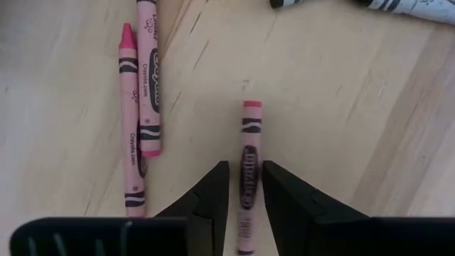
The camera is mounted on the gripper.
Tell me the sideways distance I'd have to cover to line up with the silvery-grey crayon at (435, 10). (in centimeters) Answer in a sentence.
To be in line with the silvery-grey crayon at (435, 10), the fingertips should slide 7.8 cm to the right.
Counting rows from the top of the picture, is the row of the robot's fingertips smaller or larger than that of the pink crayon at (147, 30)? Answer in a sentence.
The row number is larger for the robot's fingertips.
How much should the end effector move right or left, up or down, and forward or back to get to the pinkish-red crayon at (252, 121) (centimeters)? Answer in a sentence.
For the tool tip to get to the pinkish-red crayon at (252, 121), move it 0.1 cm to the right, 2.4 cm up and 0.1 cm back.
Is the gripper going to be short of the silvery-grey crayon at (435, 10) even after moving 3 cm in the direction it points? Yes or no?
no
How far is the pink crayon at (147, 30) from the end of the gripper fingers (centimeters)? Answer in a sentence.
Right now, the pink crayon at (147, 30) is 7.6 cm from the gripper tips.
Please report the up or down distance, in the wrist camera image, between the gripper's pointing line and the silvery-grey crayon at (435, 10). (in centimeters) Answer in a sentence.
According to the wrist camera, the silvery-grey crayon at (435, 10) sits relative to the claw's center line at 6.9 cm up.
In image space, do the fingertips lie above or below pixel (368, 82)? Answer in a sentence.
The fingertips appear below pixel (368, 82) in the frame.
